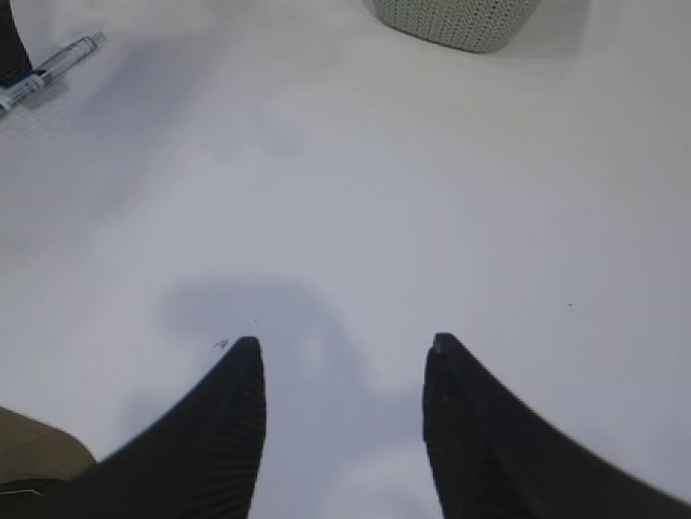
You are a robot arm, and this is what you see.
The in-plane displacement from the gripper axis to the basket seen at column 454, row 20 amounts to 9.4 centimetres to the right and 5.6 centimetres up.
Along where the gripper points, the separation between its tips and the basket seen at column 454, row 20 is 35.0 centimetres.
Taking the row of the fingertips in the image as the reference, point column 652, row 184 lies above it.
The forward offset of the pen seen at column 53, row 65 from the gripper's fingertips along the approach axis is 32.3 centimetres.
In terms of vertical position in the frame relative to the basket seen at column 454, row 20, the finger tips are further down.
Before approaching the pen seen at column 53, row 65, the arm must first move 20.9 centimetres to the left and 2.6 centimetres up.
